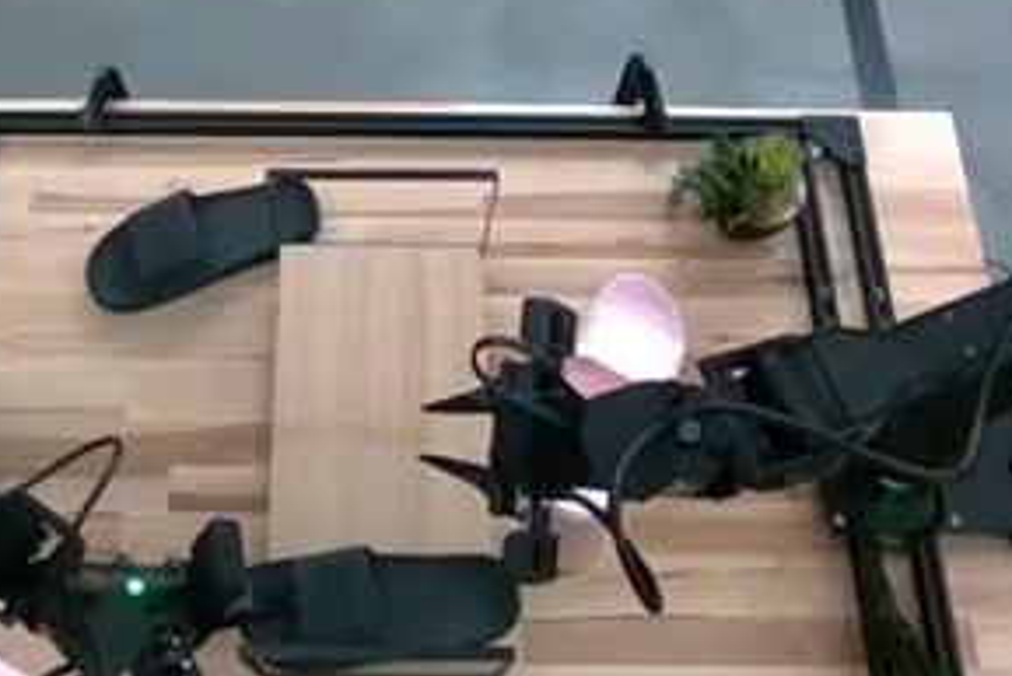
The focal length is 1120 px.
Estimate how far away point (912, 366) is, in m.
0.63
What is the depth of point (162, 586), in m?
0.87
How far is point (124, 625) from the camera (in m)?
0.77
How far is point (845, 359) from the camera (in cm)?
63.2
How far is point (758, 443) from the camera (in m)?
0.62
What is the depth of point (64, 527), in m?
0.82
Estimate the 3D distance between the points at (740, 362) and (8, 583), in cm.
53.2
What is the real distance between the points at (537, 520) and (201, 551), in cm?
28.3
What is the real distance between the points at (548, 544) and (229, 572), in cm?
25.8
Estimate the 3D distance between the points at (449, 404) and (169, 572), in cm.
29.2
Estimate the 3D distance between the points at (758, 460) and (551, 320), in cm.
15.6
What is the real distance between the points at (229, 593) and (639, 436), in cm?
37.5
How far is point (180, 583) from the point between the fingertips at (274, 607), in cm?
10.2
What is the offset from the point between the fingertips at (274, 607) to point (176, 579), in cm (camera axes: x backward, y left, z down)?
6.4, 7.2, -4.0
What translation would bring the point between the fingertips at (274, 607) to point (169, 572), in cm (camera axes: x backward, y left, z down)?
6.0, 7.9, -4.4
